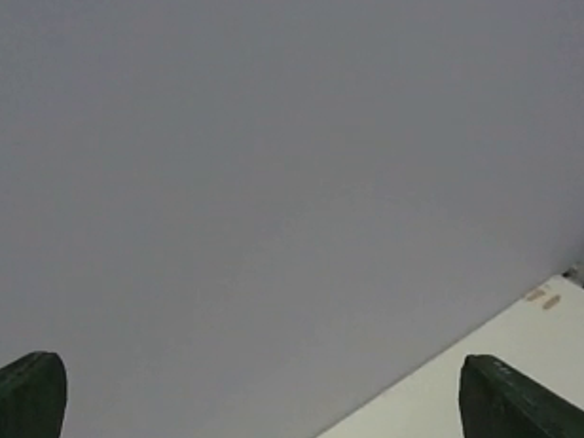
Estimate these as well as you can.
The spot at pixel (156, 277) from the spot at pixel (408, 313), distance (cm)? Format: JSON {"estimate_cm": 28.9}
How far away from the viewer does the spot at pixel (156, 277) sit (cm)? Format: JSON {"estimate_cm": 47.8}
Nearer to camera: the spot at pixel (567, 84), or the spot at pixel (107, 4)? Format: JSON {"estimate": "spot at pixel (107, 4)"}
